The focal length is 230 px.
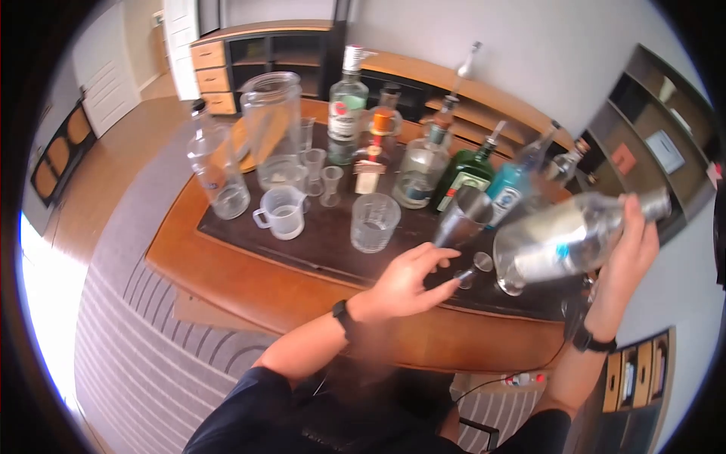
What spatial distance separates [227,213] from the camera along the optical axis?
1.435ft

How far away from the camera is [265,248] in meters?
0.430

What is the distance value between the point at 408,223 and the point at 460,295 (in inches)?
7.88

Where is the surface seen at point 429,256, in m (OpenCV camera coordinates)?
(0.070, 0.036, 0.306)

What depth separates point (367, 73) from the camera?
1123 millimetres

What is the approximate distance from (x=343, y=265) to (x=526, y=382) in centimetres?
90.1

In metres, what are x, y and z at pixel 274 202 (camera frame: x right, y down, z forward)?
(-0.208, -0.055, 0.435)

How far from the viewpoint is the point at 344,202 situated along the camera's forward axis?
0.522 metres

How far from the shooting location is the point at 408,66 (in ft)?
4.038

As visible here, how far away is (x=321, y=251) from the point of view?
452mm

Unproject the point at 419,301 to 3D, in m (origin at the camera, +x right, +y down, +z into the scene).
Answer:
(0.056, 0.096, 0.300)

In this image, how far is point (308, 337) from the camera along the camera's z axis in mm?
305

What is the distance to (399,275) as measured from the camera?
299 millimetres

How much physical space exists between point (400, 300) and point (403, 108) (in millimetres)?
1339

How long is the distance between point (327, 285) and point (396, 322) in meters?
0.148

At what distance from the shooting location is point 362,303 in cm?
31.2
